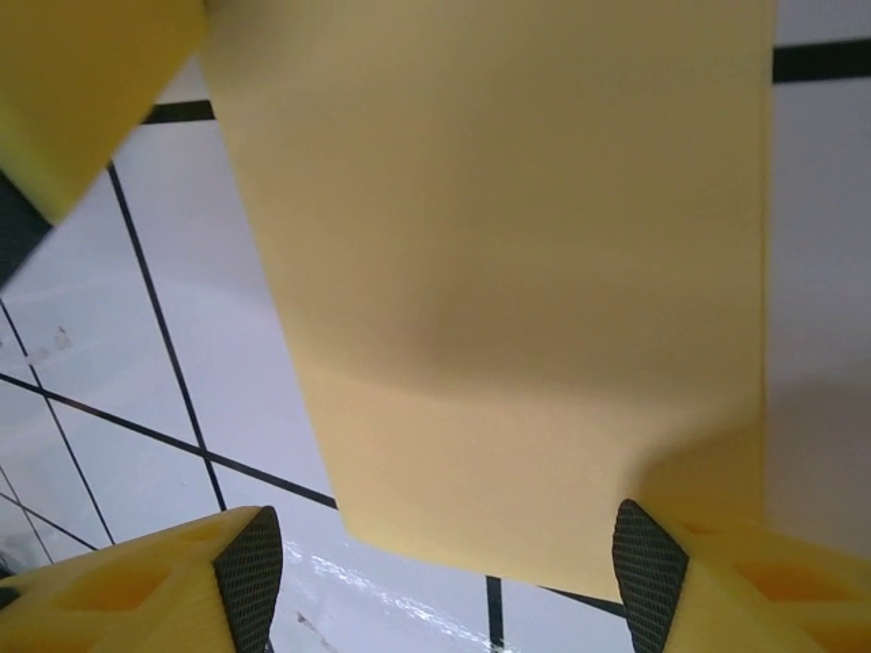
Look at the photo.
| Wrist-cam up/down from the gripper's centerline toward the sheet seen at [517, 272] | Up. |
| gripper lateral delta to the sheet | Right by 0.012 m. |
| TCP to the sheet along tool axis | 0.017 m. |
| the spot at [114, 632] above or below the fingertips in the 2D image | Below. |
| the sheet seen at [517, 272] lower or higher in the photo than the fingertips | Higher. |
